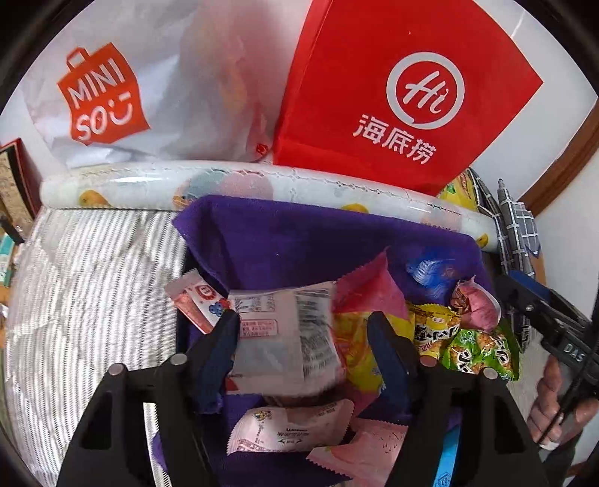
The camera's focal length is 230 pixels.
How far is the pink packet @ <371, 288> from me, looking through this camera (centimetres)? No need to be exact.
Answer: ~14 centimeters
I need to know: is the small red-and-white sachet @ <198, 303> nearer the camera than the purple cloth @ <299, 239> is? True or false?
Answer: true
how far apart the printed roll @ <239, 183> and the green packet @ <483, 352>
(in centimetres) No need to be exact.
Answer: ~24 centimeters
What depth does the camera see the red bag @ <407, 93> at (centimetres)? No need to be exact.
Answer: ~16 centimeters
